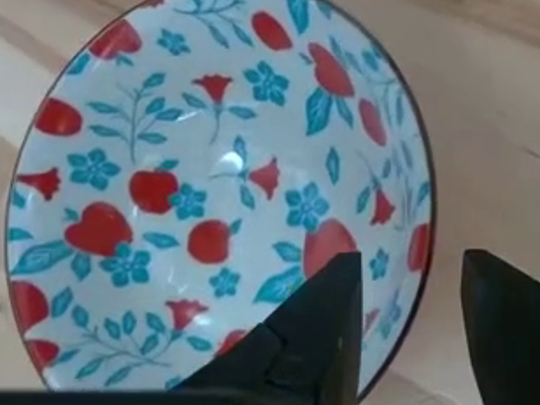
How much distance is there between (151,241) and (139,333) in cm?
3.1

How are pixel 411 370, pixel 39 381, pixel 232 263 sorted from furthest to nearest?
pixel 39 381
pixel 232 263
pixel 411 370

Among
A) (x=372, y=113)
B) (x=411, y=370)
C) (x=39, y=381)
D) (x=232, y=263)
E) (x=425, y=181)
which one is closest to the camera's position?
(x=425, y=181)

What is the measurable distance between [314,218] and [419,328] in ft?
0.153

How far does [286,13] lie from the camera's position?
0.146m

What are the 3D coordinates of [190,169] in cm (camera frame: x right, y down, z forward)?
(-2.5, -1.1, 19.4)

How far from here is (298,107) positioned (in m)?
0.175

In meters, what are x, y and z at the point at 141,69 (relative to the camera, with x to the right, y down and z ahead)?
(-0.037, -0.039, 0.172)

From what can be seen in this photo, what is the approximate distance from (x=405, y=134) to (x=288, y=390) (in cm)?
8.1

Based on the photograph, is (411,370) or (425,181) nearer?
(425,181)

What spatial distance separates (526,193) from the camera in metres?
0.158

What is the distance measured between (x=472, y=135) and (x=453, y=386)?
7.5 centimetres

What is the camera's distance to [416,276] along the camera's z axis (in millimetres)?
118

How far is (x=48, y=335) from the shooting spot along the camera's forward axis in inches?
6.46

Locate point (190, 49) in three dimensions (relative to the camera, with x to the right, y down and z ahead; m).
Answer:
(-0.023, -0.045, 0.170)

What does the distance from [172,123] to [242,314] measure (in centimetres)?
6.4

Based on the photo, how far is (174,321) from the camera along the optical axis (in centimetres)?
18.2

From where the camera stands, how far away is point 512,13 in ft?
0.542

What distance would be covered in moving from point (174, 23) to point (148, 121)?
0.035 meters

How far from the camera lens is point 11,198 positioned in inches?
6.76

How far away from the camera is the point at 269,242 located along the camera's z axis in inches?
7.29

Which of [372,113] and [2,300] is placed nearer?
[372,113]
